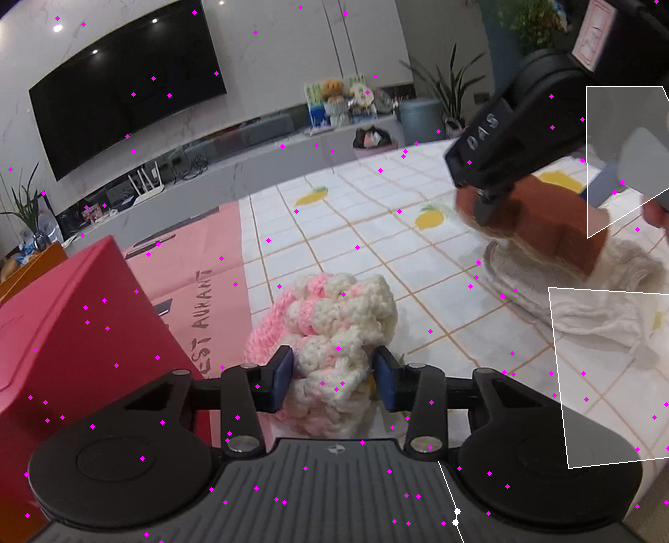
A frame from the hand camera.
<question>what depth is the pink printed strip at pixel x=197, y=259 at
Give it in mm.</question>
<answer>362 mm</answer>
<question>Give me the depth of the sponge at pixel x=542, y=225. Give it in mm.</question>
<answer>169 mm</answer>
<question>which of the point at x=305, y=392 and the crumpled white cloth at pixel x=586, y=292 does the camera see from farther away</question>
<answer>the crumpled white cloth at pixel x=586, y=292</answer>
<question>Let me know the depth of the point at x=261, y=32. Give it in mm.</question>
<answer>1338 mm</answer>
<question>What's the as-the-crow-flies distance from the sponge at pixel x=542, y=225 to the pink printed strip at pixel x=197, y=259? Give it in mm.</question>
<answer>363 mm</answer>
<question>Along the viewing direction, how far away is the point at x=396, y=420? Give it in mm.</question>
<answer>151 mm</answer>
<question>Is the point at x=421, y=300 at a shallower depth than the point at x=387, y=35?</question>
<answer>yes</answer>
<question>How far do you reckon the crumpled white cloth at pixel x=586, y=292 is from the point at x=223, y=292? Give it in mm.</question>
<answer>306 mm</answer>
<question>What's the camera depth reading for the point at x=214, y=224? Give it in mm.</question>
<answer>444 mm</answer>
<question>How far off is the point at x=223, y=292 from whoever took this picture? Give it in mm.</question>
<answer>290 mm</answer>
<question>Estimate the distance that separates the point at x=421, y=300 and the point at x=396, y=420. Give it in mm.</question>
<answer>99 mm</answer>
